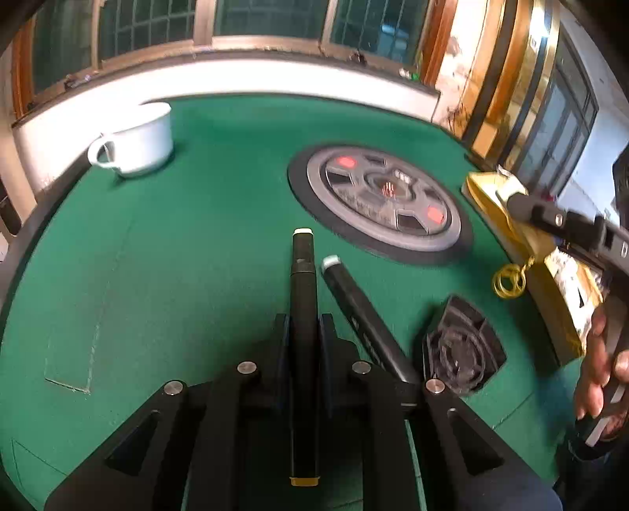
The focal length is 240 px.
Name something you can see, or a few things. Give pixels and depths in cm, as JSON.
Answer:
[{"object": "green worktop", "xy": [177, 256], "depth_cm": 15.5}, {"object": "black marker", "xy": [304, 307], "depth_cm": 11.9}]

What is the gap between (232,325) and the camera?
13.0cm

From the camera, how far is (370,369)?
0.250ft

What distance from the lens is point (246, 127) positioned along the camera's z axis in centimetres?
31.9

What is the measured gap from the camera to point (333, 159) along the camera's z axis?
0.906 feet

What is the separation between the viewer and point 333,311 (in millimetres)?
146

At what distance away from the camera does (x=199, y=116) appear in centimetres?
34.7

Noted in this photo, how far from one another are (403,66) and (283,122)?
1.314m

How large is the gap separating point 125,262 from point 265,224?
11.4cm

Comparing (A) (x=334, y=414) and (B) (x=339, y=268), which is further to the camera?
(B) (x=339, y=268)

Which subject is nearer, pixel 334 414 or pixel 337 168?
pixel 334 414

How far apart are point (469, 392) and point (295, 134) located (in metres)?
0.354

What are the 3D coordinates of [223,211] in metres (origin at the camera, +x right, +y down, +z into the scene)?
(-0.065, -0.039, 0.190)

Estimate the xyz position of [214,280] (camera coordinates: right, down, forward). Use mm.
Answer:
(-56, 14, 148)

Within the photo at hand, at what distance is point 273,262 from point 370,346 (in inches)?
3.30

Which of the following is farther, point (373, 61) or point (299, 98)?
point (373, 61)

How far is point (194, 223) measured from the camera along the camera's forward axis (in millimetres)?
177

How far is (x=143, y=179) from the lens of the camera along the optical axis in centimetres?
20.7
